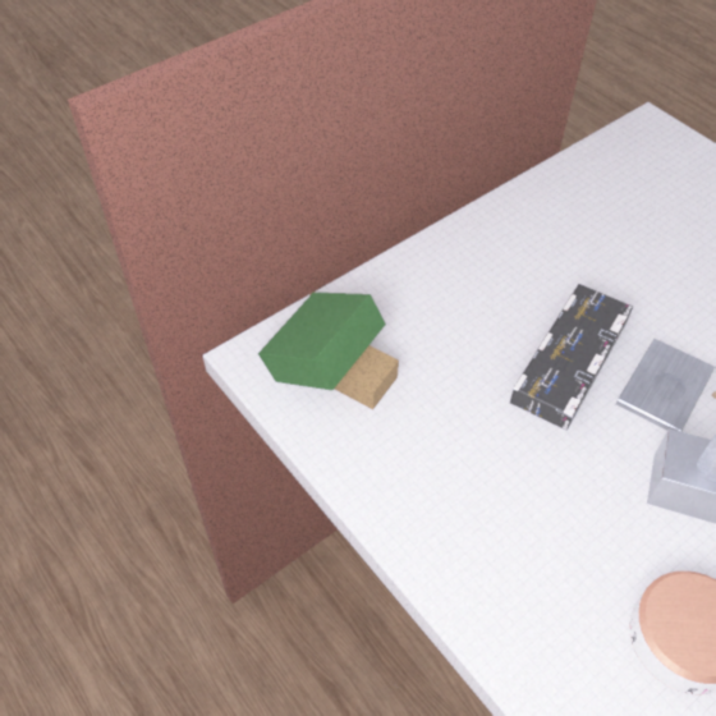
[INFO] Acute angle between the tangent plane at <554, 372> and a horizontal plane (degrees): 0
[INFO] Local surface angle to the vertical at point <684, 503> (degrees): 0
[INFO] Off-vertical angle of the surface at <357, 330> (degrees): 29
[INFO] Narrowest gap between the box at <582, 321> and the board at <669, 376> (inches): 1.0
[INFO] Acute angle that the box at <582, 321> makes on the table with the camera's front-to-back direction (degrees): 32
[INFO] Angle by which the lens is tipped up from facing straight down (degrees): 37
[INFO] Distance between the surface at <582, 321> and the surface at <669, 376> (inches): 3.8
